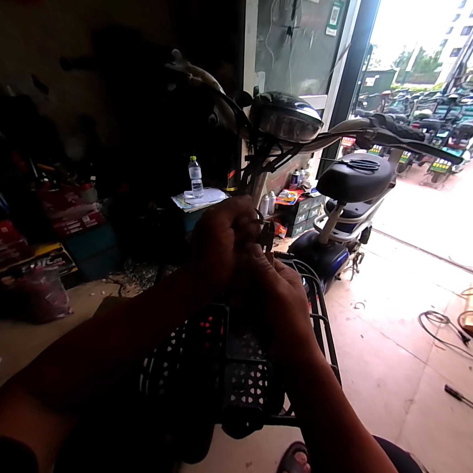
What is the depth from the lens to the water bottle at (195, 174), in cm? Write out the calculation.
Opposite edges: (192, 155), (198, 198)
Actual size across the view ≈ 23.6 cm
Size in pixels = √((198 - 192)² + (198 - 155)²) = 43 px
Focal length ≈ 210 px
Distance from the camera = focal length · actual size / size in pixels = 210 · 23.6 / 43 = 115.3 cm
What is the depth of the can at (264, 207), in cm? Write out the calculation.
Opposite edges: (265, 193), (263, 217)
Actual size across the view ≈ 16.5 cm
Size in pixels = √((265 - 263)² + (217 - 193)²) = 24 px
Distance from the camera = focal length · actual size / size in pixels = 210 · 16.5 / 24 = 144.4 cm
